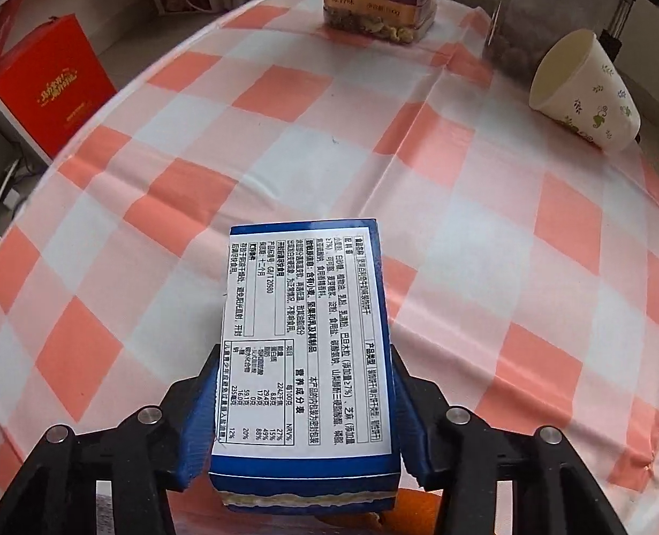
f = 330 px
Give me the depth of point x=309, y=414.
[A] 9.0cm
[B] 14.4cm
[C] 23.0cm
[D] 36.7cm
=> A
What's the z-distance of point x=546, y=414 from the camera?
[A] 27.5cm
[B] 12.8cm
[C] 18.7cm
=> B
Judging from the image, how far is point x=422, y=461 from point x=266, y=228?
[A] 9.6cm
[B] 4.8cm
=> A
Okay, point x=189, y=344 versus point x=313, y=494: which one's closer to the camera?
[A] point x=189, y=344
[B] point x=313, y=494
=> B
